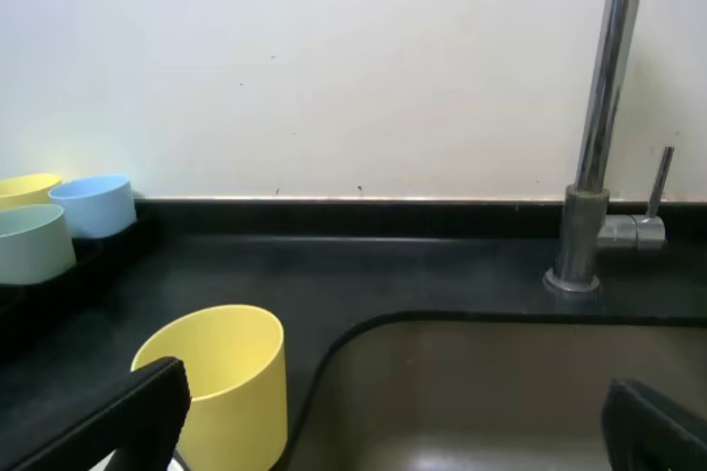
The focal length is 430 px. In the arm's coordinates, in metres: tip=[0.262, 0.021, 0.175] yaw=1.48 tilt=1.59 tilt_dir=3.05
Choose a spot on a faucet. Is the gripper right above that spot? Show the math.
Faucet: at (593, 157)
Going straight down, the gripper lands: below the picture
Offset right in the picture ≈ 0.160 m
Offset up in the picture ≈ 0.283 m
Picture right, in the arm's axes = (cos(yaw), sin(yaw)) = (cos(1.48), sin(1.48)) = (0.091, 0.996)
Picture up, in the arm's axes = (-sin(yaw), cos(yaw)) = (-0.996, 0.091)
Move = offset right * picture right + offset up * picture up = 0.160 * (0.091, 0.996) + 0.283 * (-0.996, 0.091) = (-0.267, 0.185) m
Goal = tip + move = (0.262, 0.021) + (-0.267, 0.185) = (-0.005, 0.206) m
Length of the move = sqrt((-0.267)^2 + 0.185^2) = 0.325 m
Lined up (within 0.02 m)? 0.325 >= 0.02, so no
